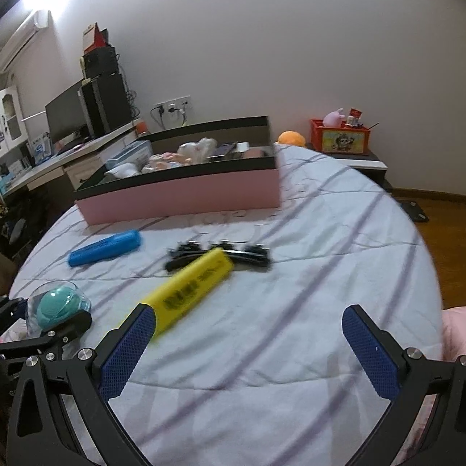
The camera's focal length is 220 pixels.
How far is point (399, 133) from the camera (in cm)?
113.1
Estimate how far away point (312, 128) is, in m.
1.184
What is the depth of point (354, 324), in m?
0.094
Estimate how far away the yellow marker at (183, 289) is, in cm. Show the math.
Real size ~ 2.8 cm
Opposite edges: (172, 275), (196, 305)
Size in pixels = sqrt((196 - 172)**2 + (305 - 275)**2) = 38 px
Distance from the camera = focal length * real size / size in pixels = 220 * 2.8 / 38 = 16.2 cm
